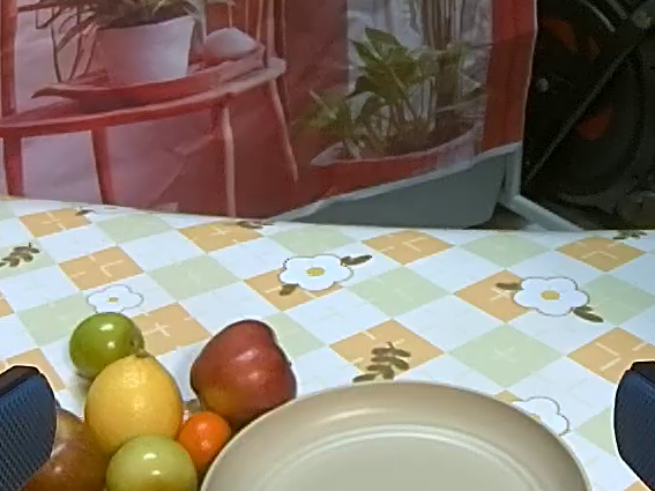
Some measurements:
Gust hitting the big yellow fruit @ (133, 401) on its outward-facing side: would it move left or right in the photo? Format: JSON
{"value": "right"}

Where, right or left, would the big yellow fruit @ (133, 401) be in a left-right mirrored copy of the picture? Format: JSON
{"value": "right"}

